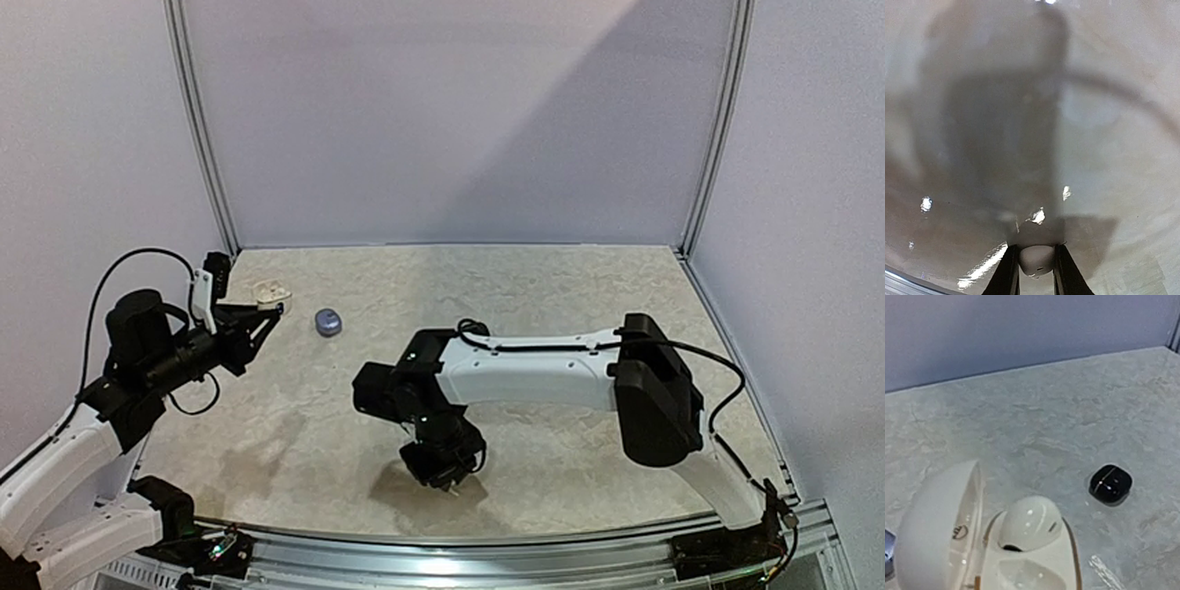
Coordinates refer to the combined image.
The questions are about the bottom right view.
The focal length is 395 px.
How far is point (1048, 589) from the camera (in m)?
0.076
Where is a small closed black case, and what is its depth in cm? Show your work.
Pixel: (1110, 484)
Opposite edges: (1096, 471), (1125, 499)
Apparent span = sqrt((1125 - 1096)^2 + (499 - 471)^2) = 40 px
True span ≈ 4.8 cm
Depth = focal length * true span / apparent span = 395 * 4.8 / 40 = 47.4 cm
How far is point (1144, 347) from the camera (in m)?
0.932
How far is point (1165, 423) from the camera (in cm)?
63.6
